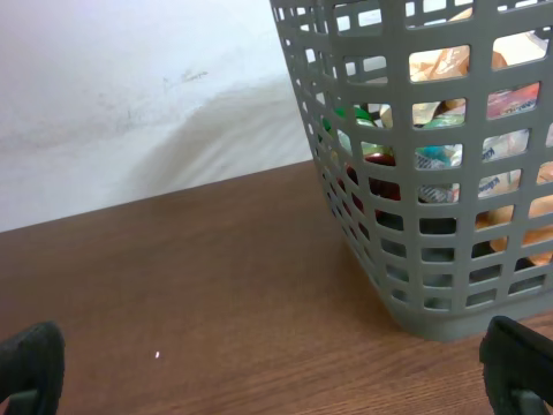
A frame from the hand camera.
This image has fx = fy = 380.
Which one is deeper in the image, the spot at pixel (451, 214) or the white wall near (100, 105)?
the white wall near (100, 105)
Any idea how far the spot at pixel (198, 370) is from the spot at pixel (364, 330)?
14.0 centimeters
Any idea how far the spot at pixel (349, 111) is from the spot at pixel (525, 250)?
14.6 centimeters
